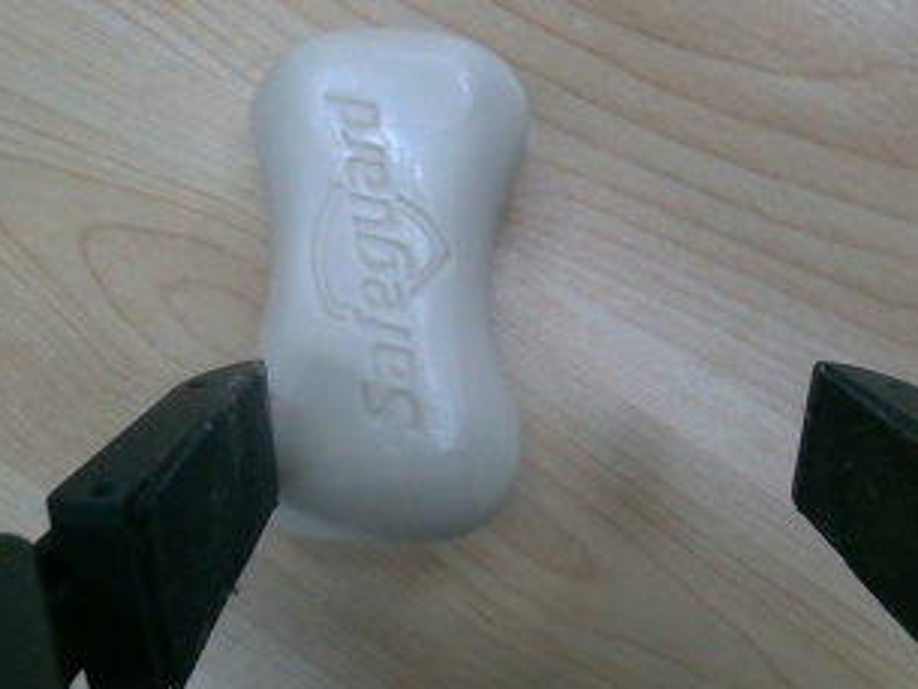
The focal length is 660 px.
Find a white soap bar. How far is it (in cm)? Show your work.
Pixel: (389, 106)
Edge pixels: (272, 284), (489, 284)
Apparent size = 489 - 272 = 217 px
Actual size ≈ 3.6 cm
Depth = focal length · actual size / apparent size = 660 · 3.6 / 217 = 10.9 cm
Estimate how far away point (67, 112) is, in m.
0.140
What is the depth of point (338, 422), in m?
0.103
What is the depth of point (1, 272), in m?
0.135
